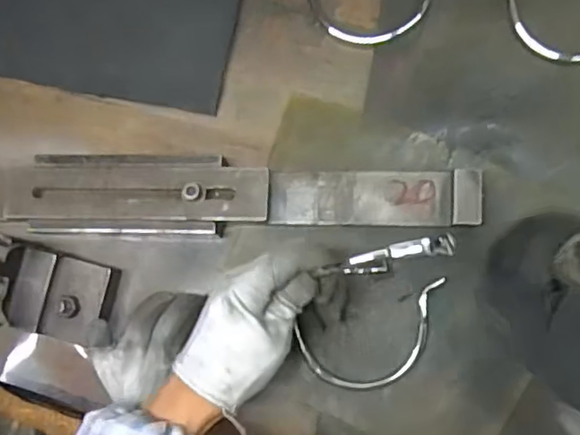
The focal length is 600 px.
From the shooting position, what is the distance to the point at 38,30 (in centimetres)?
50.8

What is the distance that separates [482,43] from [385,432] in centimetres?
29.4

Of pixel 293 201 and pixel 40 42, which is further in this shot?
pixel 40 42

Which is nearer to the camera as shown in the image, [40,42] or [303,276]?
[303,276]

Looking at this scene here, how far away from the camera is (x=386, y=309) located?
0.427 m

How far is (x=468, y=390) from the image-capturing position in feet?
1.358

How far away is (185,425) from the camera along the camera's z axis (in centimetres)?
34.0

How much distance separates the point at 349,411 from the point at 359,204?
0.492ft

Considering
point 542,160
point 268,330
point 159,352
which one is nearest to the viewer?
point 268,330

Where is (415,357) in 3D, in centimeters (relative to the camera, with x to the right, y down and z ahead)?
(9.0, 10.0, 41.7)

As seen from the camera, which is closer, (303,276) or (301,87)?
(303,276)

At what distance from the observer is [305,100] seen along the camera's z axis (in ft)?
1.537

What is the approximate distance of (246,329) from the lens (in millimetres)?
341

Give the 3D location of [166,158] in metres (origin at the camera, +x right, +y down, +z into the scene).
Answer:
(-0.094, -0.043, 0.462)

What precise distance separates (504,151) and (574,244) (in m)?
0.237

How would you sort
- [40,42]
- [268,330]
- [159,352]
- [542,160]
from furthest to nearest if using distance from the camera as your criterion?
1. [40,42]
2. [542,160]
3. [159,352]
4. [268,330]

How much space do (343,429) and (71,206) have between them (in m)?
0.265

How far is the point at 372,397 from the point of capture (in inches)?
16.57

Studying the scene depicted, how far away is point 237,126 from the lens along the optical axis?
18.55 inches

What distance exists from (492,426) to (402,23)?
30.4cm

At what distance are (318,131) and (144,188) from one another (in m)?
0.138

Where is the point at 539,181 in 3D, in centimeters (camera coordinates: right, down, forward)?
(18.1, -2.5, 43.7)

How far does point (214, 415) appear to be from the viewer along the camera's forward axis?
1.143ft
